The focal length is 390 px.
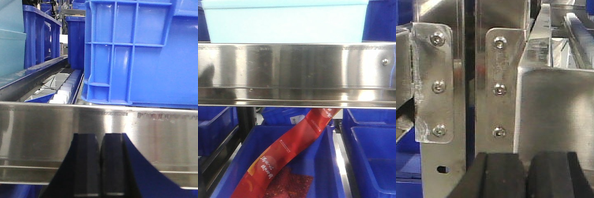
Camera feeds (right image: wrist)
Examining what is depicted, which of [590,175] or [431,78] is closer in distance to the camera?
[590,175]

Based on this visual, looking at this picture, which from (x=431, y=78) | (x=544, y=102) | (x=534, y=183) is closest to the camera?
(x=534, y=183)

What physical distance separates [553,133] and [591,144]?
0.025 m

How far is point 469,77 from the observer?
39.1cm

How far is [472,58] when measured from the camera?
0.383 metres

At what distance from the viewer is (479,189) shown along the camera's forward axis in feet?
0.310

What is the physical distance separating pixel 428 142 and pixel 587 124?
0.212 meters

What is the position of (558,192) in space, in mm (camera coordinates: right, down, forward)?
(15, 22, 92)

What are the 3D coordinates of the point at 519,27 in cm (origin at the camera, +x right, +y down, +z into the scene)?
(2.3, -6.7, 36.3)

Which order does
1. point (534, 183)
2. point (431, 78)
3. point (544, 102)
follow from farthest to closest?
1. point (431, 78)
2. point (544, 102)
3. point (534, 183)

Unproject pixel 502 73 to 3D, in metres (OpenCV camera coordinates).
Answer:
(0.007, -0.025, 0.386)

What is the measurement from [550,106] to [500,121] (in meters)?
0.157

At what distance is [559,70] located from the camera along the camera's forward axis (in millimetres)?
243

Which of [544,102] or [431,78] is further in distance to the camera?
[431,78]

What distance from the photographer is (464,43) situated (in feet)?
1.230

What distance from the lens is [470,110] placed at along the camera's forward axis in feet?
1.316

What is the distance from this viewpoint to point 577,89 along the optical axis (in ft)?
0.806

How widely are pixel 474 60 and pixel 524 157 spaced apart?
149 mm

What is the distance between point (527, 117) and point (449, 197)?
0.165 metres

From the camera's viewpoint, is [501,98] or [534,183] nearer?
[534,183]

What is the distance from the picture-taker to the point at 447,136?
0.414 meters

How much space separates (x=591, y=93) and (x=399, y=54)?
0.180 meters

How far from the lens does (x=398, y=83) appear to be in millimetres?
354
